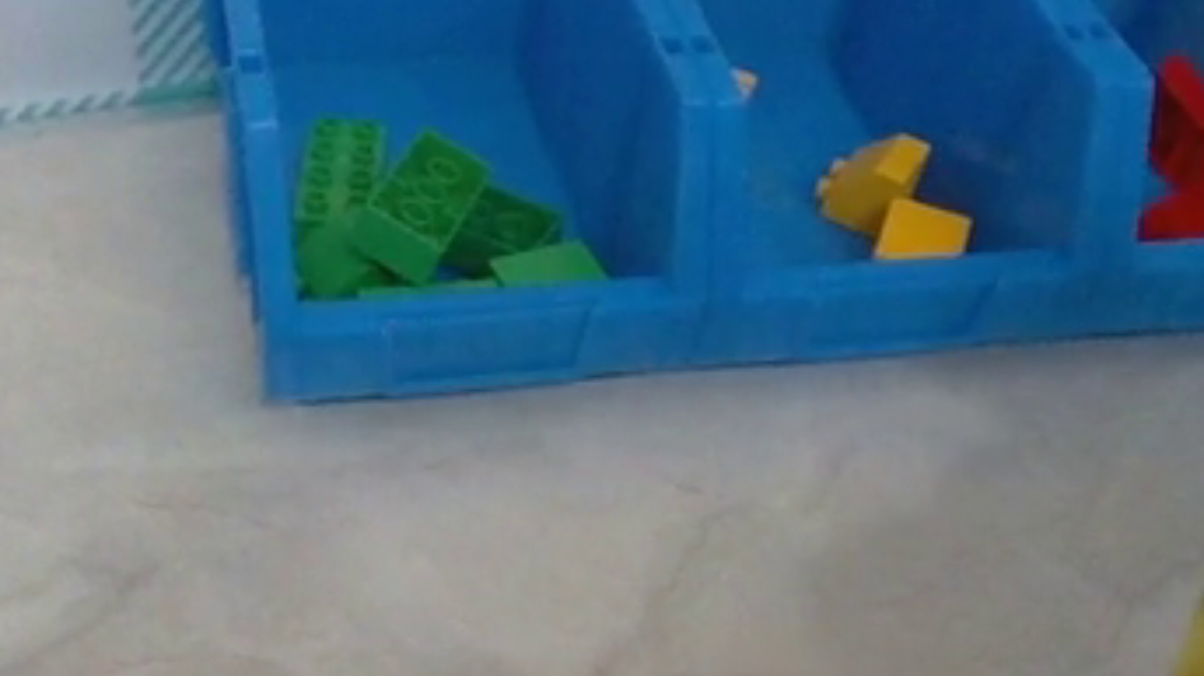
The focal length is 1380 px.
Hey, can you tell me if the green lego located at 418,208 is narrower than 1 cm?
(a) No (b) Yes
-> (a) No
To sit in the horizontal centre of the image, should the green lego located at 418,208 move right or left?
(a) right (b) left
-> (a) right
